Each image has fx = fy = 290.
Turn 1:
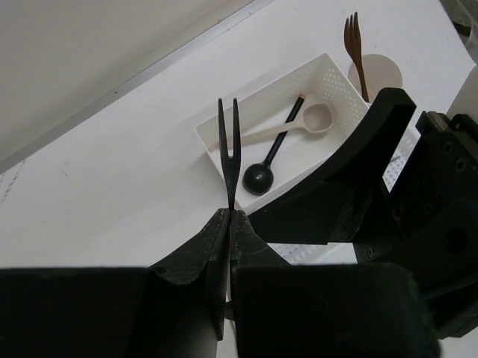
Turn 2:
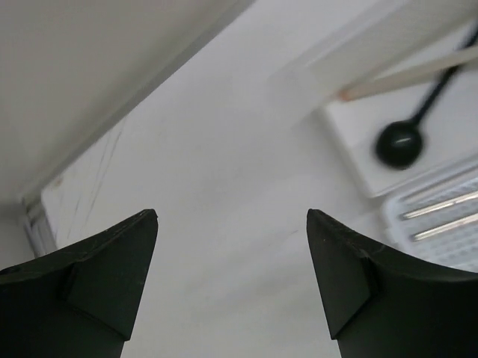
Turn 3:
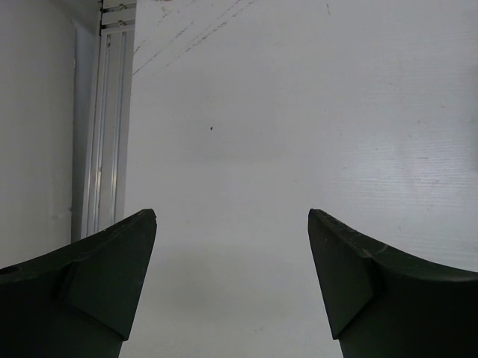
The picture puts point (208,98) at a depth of 41 centimetres.
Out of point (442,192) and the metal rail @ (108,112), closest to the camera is point (442,192).
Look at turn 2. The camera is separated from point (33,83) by 36 centimetres.
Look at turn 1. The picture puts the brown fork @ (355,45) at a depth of 37 centimetres.
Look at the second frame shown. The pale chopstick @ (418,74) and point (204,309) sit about 37 centimetres from each other.
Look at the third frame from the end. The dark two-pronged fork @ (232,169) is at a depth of 14 centimetres.
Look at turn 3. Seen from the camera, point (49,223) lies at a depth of 47 centimetres.
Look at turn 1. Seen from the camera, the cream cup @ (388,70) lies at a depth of 40 centimetres.
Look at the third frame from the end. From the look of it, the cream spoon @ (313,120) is 45 centimetres from the camera.
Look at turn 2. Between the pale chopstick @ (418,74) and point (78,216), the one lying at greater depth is point (78,216).
